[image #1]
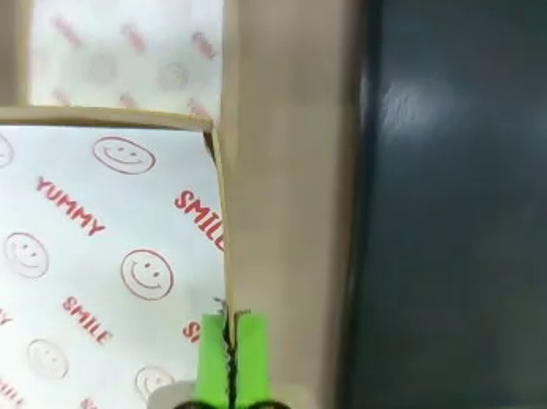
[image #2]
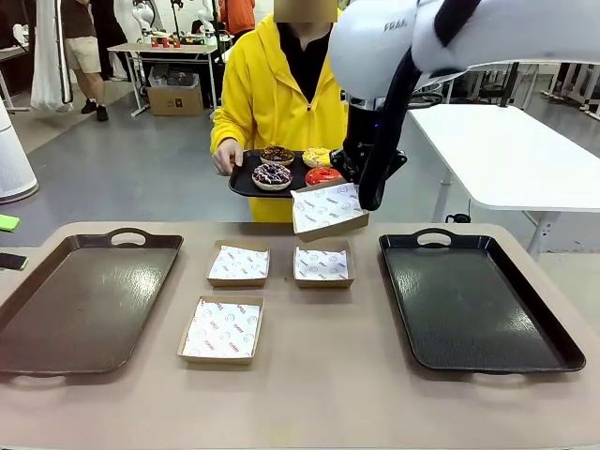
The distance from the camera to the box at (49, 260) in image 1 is 6.0 in.
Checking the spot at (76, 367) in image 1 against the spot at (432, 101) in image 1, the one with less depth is the spot at (76, 367) in image 1.
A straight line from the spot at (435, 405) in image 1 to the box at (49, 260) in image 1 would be 14.6 in long.
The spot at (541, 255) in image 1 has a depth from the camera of 16.0 in.
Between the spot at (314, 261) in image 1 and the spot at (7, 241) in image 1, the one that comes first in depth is the spot at (7, 241) in image 1.
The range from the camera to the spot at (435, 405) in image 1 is 17.0 in.
